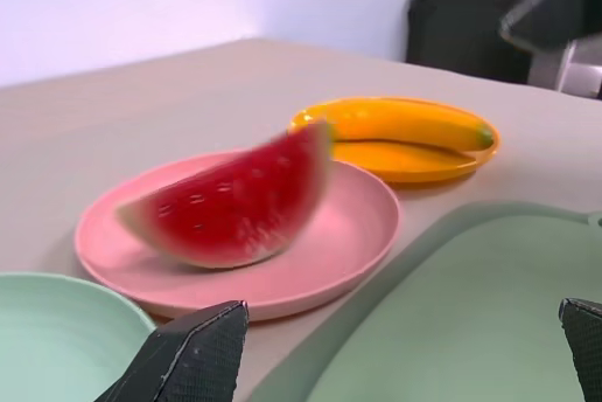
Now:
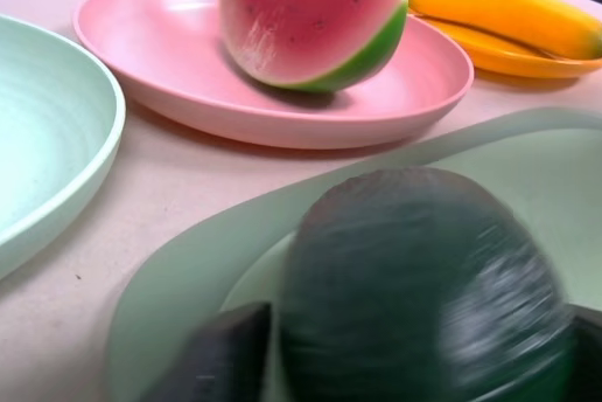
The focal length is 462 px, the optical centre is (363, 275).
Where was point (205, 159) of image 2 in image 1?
hidden
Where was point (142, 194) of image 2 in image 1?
hidden
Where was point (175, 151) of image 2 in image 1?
hidden
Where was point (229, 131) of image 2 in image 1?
hidden
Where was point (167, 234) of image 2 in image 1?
out of view
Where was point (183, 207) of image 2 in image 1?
hidden
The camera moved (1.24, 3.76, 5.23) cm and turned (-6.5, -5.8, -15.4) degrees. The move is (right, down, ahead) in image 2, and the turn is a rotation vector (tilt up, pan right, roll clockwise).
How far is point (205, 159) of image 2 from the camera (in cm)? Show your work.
In image 1: hidden, so can't triangulate
Depth: about 18.7 cm
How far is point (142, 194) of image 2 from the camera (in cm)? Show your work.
In image 1: hidden, so can't triangulate
Depth: about 16.5 cm
